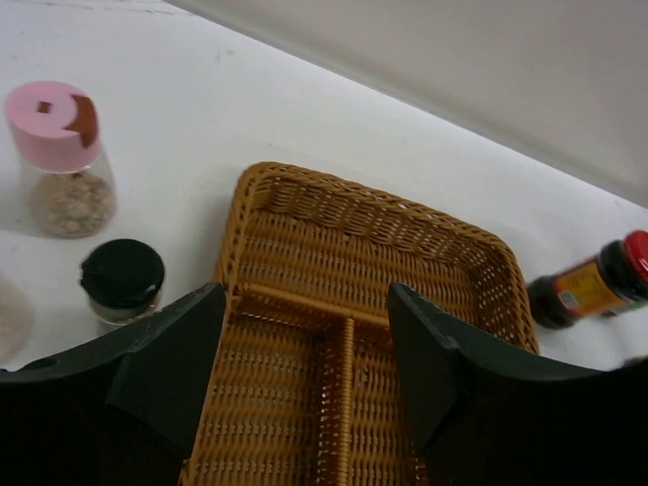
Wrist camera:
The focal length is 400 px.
How long is it, the pink-lidded jar near [68, 182]? In cm, please. -> The estimate for the length of the pink-lidded jar near [68, 182] is 11.5 cm.
Can you measure the pink-lidded jar near [68, 182] to the black-lidded jar near [123, 272]? In cm, please. -> From the pink-lidded jar near [68, 182] to the black-lidded jar near [123, 272] it is 10.0 cm.
How far away does the black-lidded jar near [123, 272] sit from the point where this was shot? In cm, please. -> The distance from the camera to the black-lidded jar near [123, 272] is 20.9 cm.
